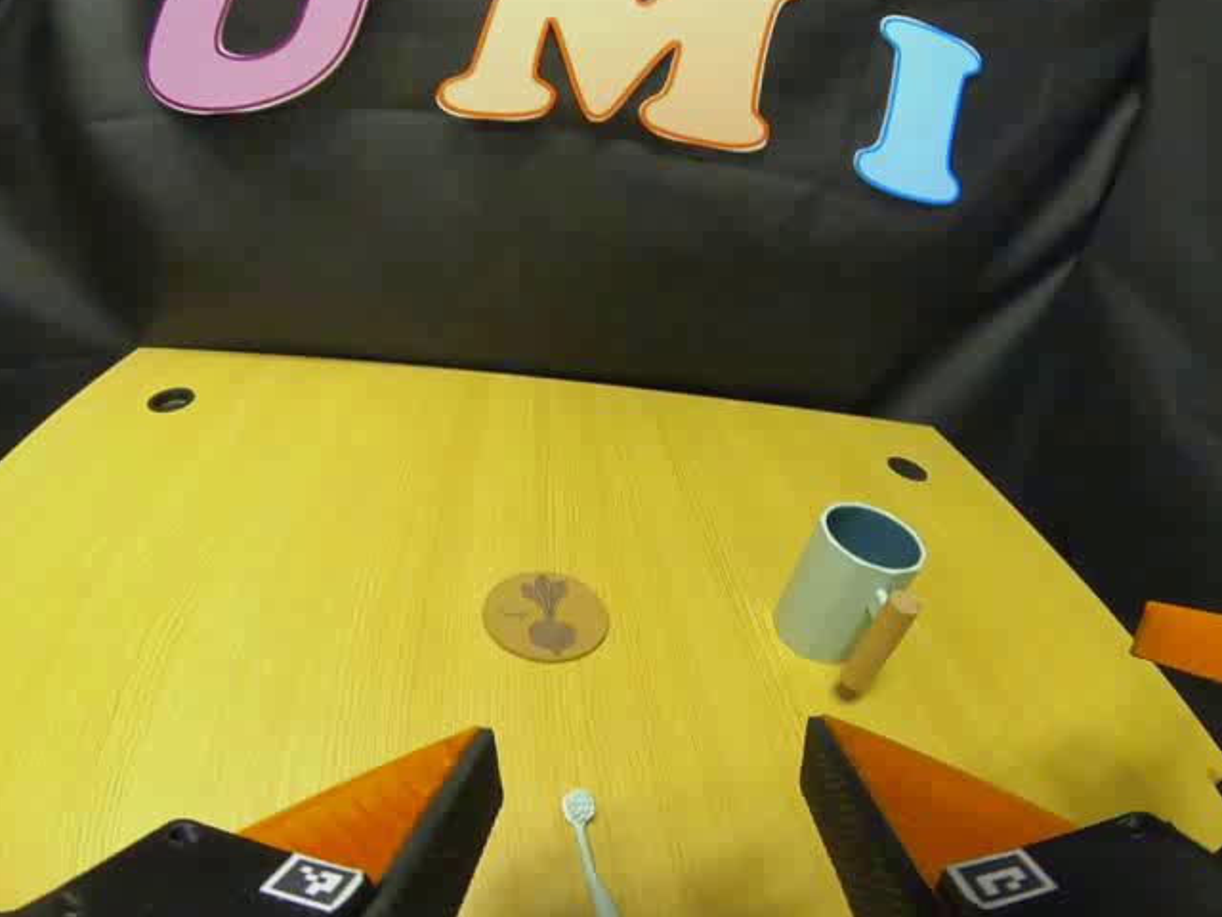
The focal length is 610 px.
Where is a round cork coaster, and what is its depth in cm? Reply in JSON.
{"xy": [543, 606], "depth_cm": 39.6}
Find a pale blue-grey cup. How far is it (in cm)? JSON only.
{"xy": [821, 610], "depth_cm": 38.4}
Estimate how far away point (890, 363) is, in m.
0.810
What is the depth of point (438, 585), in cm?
39.0
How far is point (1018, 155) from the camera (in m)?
0.621
